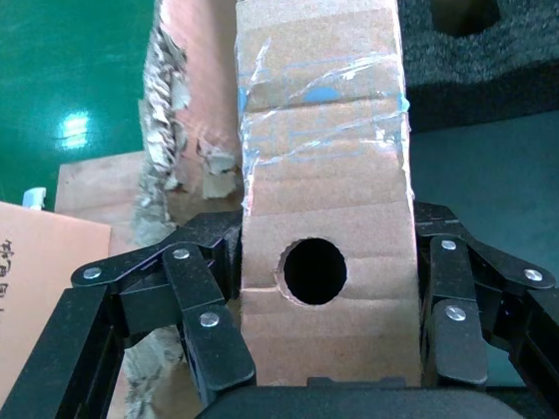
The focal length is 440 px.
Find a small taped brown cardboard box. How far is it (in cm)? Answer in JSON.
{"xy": [320, 75], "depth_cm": 13.6}
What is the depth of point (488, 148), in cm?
36.3
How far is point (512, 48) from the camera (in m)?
0.28
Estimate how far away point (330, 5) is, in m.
0.14
